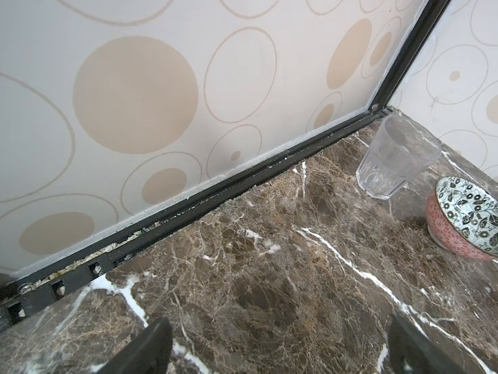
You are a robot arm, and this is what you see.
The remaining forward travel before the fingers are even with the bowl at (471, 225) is 223 millimeters.
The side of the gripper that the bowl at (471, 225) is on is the right.
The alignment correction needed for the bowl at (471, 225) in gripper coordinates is 288 millimeters to the right and 93 millimeters down.
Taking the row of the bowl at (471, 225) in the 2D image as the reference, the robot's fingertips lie below it.
